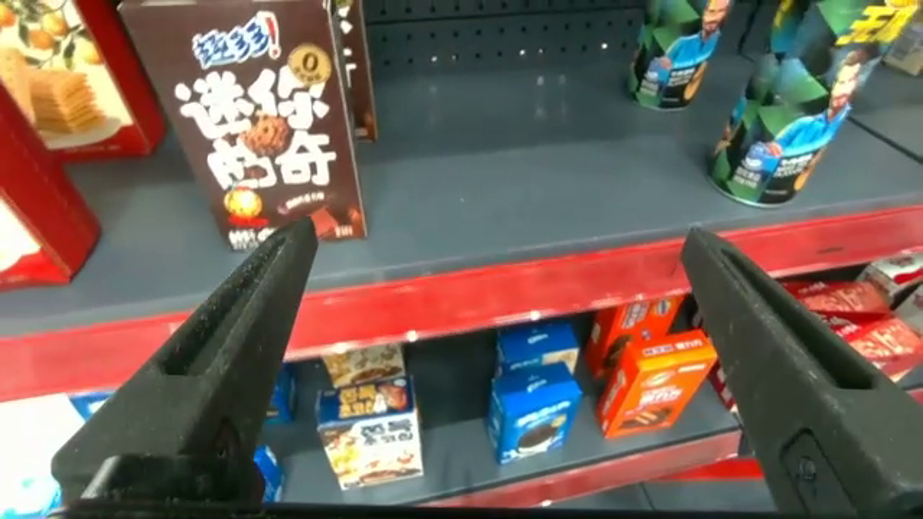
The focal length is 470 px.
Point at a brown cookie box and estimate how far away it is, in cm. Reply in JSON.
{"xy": [260, 123], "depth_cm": 25.6}
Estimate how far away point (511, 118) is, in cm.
44.3
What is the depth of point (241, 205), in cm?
29.1
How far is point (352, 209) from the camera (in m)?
0.307
